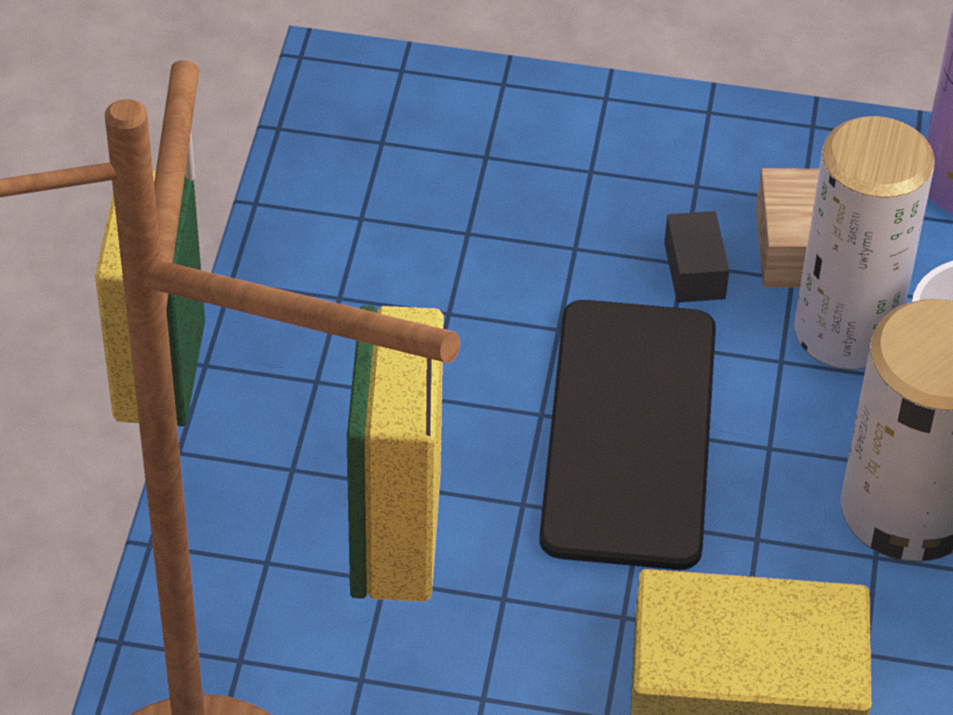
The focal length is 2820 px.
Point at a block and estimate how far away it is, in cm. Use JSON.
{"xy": [696, 256], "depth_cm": 144.0}
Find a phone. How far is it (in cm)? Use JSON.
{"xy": [629, 436], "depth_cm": 138.1}
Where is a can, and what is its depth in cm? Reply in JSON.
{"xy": [861, 236], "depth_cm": 134.4}
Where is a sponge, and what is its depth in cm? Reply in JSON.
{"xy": [393, 468], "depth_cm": 95.6}
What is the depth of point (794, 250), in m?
1.435
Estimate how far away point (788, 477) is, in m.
1.377
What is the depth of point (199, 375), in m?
1.411
